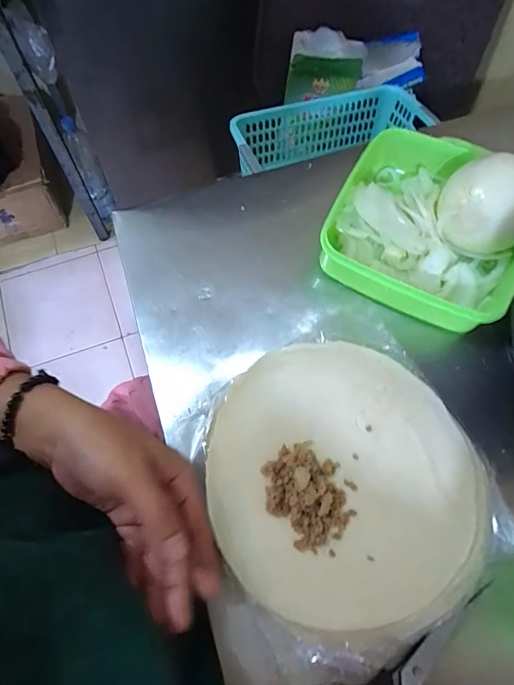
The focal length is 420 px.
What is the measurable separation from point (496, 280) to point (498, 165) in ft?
0.288

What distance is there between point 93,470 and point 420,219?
31.4 centimetres

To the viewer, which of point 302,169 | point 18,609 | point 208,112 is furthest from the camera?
point 208,112

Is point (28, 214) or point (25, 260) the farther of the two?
point (25, 260)

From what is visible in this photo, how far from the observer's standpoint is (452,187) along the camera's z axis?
0.342 m

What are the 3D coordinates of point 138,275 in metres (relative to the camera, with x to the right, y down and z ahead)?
(-0.138, -0.079, 0.469)

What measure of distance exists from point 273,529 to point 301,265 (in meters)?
0.319

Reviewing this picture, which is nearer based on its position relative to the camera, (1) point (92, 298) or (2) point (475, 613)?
(2) point (475, 613)

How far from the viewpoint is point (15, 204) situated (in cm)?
107.9

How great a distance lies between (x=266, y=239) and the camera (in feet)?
1.577

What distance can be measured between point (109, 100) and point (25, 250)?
1.726 ft

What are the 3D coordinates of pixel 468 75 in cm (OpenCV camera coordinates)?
(33.2, -42.6, 68.9)

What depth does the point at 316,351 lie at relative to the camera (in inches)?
12.47

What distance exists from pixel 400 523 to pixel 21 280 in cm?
122.1

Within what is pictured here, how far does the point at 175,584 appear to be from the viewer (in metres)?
0.249

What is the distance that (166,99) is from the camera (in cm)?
109.1

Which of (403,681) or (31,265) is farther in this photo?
(31,265)

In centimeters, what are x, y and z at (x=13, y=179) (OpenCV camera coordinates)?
(-64.8, -43.5, 104.8)

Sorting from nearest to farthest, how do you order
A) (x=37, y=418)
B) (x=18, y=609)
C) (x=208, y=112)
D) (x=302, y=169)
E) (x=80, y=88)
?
(x=18, y=609) → (x=37, y=418) → (x=302, y=169) → (x=80, y=88) → (x=208, y=112)

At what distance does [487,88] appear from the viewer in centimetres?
68.6

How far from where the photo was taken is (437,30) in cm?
65.2

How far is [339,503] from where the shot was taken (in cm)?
27.8

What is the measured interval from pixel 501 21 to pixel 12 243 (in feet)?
4.077
